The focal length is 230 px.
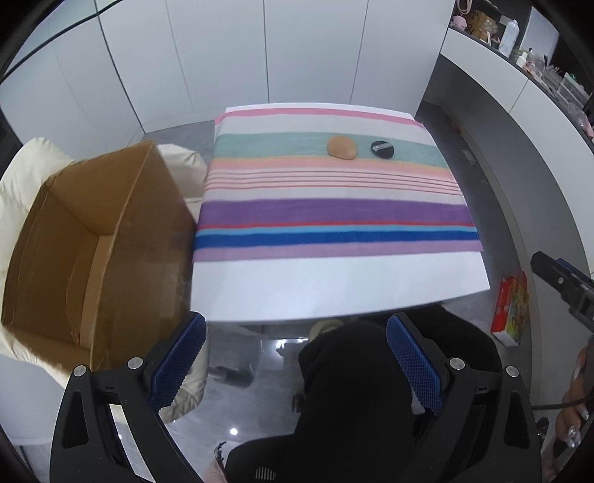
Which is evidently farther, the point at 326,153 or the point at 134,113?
the point at 134,113

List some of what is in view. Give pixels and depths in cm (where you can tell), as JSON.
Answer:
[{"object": "striped multicolour cloth", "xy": [333, 215], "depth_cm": 38.0}, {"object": "open brown cardboard box", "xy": [92, 241]}, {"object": "cream padded chair", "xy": [22, 175]}, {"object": "white rectangular bench", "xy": [333, 290], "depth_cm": 33.0}]

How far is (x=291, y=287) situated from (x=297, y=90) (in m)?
1.186

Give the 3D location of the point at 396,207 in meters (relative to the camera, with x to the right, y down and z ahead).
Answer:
(0.189, -0.084, 0.392)

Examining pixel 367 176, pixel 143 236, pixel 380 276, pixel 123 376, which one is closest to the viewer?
pixel 123 376

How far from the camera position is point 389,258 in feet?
1.153

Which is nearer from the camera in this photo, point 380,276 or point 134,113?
point 380,276

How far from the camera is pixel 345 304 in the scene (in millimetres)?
322

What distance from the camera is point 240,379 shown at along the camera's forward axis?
59.2 centimetres

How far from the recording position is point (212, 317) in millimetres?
309

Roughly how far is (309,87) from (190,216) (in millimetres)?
1105

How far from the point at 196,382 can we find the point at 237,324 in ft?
0.456

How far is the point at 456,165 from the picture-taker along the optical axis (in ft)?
3.631

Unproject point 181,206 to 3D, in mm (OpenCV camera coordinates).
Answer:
(-174, -71, 316)

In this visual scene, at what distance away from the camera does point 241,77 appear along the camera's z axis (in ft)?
3.083

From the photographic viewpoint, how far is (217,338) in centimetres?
71.5

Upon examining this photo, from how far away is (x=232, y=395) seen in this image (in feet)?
2.086

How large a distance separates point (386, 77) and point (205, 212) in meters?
1.224
